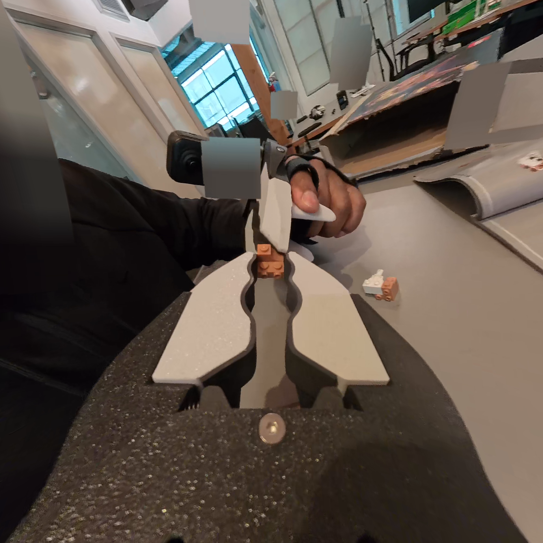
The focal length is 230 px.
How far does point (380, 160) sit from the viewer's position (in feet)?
1.42

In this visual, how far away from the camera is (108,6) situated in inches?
101.74

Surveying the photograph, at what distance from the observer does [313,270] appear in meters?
0.11

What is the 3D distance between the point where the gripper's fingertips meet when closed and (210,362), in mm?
87

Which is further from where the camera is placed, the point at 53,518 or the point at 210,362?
the point at 210,362

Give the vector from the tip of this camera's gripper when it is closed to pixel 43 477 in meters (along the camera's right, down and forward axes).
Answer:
(-0.152, 0.147, 0.008)

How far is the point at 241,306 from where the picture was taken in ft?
0.28

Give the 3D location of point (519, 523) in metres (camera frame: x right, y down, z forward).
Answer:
(0.102, 0.104, 0.094)

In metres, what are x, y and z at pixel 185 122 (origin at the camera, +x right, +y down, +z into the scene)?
(-1.312, -2.266, 3.460)

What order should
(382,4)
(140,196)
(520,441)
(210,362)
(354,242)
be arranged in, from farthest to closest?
(382,4) > (140,196) > (354,242) > (520,441) > (210,362)

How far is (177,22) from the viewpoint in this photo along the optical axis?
127.34 inches

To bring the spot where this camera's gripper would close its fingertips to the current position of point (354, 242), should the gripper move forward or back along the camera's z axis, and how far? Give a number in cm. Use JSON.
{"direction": "forward", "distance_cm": 14.3}

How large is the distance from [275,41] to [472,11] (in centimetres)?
383.9

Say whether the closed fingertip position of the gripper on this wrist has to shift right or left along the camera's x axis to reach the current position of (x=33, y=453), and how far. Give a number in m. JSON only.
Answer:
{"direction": "left", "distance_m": 0.159}

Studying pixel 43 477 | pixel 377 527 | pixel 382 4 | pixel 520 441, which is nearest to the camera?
pixel 377 527

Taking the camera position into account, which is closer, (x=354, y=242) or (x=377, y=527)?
(x=377, y=527)

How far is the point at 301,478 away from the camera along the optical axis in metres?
0.04

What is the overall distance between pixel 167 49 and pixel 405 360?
5312 millimetres

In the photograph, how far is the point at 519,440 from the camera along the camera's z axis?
0.11 m

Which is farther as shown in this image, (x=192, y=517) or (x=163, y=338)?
(x=163, y=338)

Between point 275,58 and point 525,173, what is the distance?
6.57 metres

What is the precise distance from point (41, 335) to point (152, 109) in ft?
11.33

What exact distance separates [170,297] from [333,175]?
0.823 feet

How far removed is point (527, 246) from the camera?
0.17 m

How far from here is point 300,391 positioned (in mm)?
178

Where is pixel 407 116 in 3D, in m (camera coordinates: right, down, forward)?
(0.325, -0.371, 0.544)

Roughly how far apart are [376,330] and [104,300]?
0.26m
